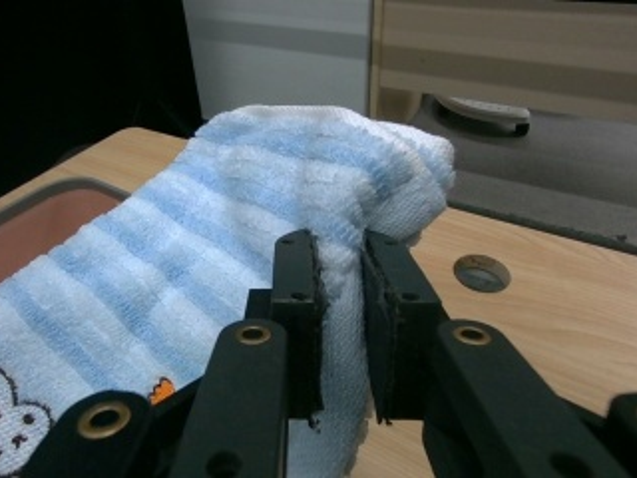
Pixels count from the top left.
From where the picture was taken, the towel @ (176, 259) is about 12.5cm away.
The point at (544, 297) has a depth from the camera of 37.0cm.
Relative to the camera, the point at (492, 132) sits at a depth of 176.7cm.
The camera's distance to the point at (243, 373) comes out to 6.1cm.
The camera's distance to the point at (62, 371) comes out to 9.8cm.
